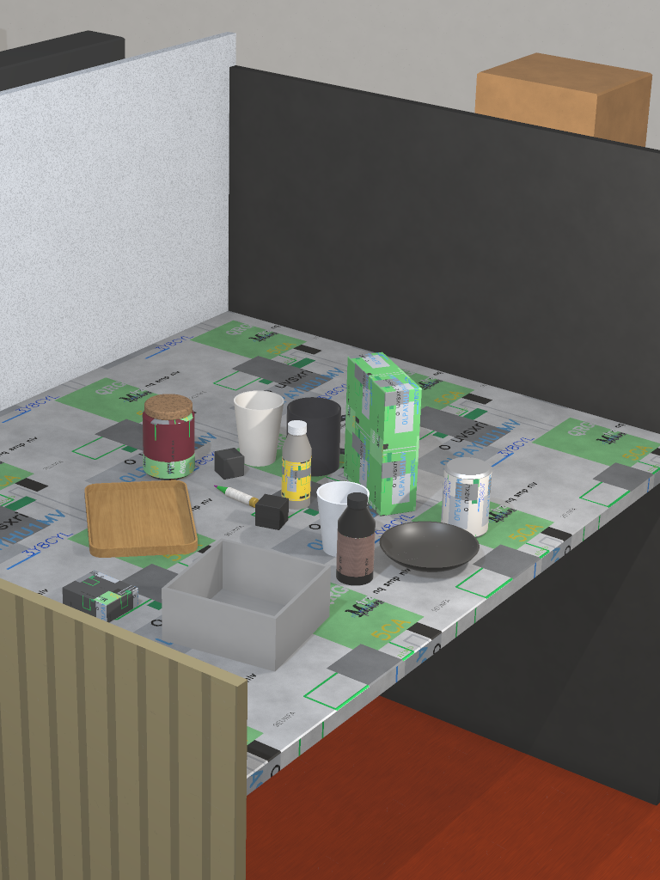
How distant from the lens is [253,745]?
7.966ft

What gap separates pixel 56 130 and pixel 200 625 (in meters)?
1.08

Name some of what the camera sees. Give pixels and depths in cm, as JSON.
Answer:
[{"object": "bowl", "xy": [429, 546], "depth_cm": 293.2}, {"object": "jar", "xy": [168, 436], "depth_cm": 308.8}]

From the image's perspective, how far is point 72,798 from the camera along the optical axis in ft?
8.30

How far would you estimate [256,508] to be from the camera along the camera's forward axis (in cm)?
297.3

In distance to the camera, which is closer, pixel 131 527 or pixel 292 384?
pixel 131 527

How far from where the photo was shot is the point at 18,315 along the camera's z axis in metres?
3.34

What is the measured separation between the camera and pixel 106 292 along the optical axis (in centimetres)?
352.0

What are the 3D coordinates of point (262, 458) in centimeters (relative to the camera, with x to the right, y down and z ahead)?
(-11.3, 3.1, 317.8)

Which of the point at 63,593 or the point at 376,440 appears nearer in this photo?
the point at 63,593

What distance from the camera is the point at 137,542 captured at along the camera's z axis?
291.8cm

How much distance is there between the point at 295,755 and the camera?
2450mm

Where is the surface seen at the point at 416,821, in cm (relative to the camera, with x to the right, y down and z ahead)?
(16.2, 71.3, 356.0)

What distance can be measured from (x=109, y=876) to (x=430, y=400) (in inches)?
48.41

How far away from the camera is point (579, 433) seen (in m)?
3.34

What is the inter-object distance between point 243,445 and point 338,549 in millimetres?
423

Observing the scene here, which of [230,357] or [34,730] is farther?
[230,357]

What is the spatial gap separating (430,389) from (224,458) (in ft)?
1.77
